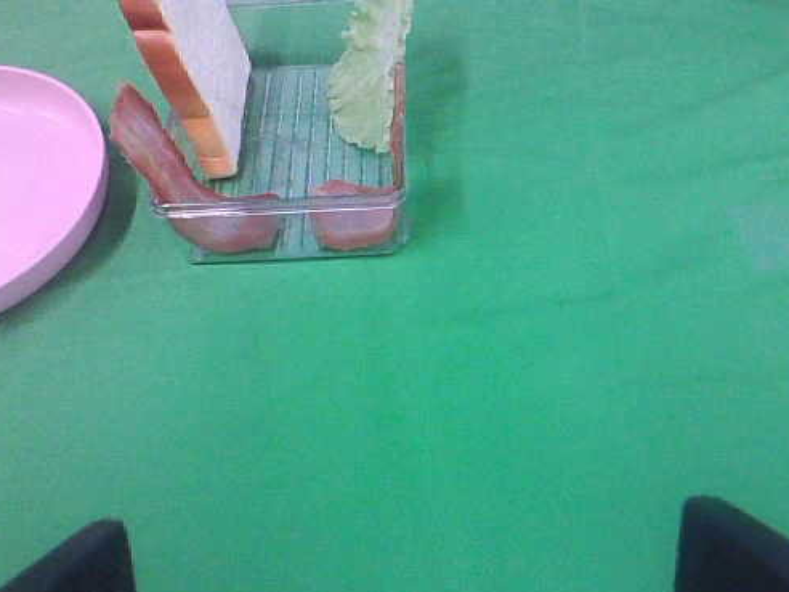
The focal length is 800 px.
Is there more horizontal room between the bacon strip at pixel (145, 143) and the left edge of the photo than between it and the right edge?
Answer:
no
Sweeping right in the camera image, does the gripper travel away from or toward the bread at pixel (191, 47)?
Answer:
away from
